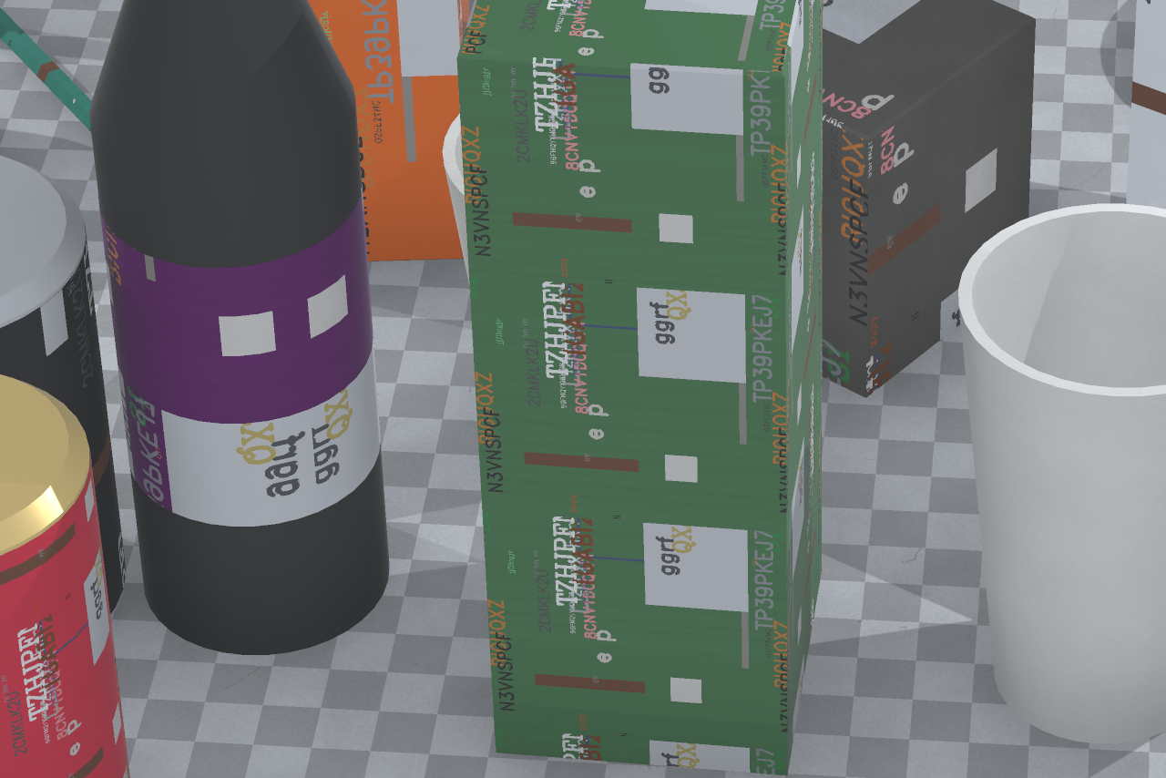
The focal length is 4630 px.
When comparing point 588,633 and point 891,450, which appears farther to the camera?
point 891,450

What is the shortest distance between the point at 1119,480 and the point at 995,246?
0.063 m

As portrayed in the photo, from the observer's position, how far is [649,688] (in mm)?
1054

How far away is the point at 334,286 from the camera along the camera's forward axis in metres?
1.051

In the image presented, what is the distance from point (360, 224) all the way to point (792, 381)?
0.373ft

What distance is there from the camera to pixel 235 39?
1.010 metres

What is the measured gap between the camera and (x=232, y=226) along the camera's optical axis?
102.7 cm

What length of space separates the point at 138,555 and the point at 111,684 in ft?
0.427

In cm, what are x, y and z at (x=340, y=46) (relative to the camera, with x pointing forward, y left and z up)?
(118.5, 6.2, 8.8)

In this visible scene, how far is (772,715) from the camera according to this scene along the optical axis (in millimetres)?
1054

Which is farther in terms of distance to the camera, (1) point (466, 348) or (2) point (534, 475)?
(1) point (466, 348)

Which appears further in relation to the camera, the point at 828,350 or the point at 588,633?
the point at 828,350

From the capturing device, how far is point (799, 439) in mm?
1036

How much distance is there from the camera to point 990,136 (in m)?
1.171

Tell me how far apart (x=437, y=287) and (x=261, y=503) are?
0.156 meters

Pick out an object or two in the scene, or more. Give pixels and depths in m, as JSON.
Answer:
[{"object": "box", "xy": [647, 371], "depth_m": 0.998}]

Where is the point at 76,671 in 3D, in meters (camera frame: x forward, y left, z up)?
(0.987, 0.108, -0.060)

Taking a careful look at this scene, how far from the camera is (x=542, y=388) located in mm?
1005
